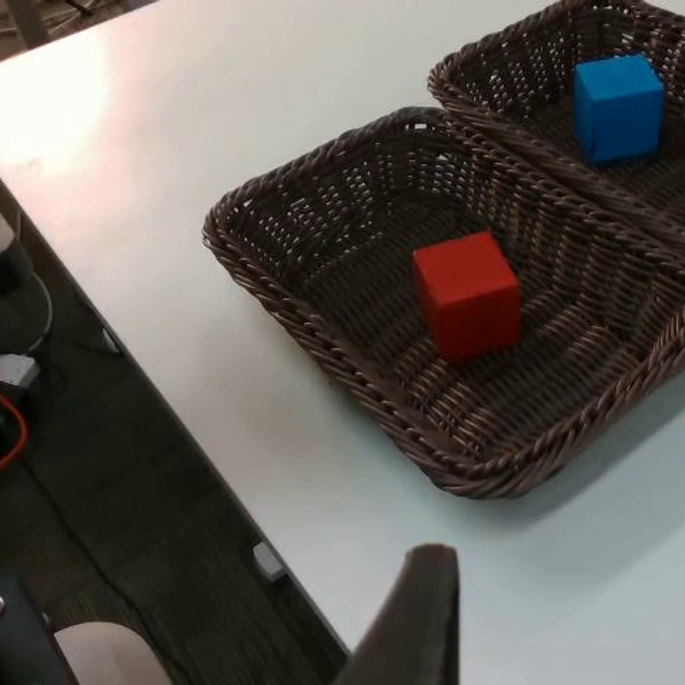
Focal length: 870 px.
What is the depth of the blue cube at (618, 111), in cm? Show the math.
Actual span ≈ 6.8 cm
Edges: (616, 57), (621, 157)
Span in the image = √((621 − 616)² + (157 − 57)²) = 100 px
Distance = focal length × actual span / span in the image = 870 × 6.8 / 100 = 59.2 cm
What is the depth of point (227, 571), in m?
1.265
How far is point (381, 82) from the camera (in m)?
0.749
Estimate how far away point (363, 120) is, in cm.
71.2
